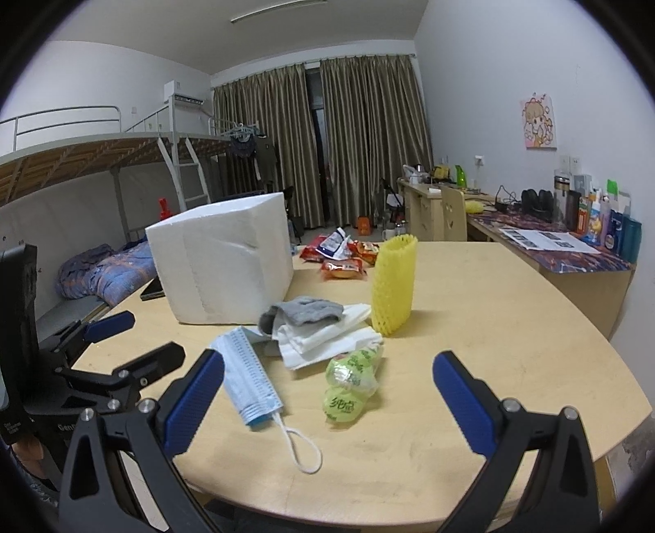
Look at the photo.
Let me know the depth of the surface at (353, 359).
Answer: about 20.2 cm
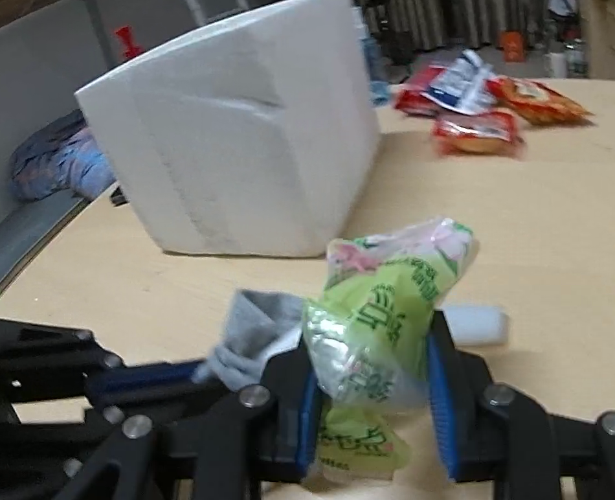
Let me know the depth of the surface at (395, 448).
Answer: about 9.8 cm
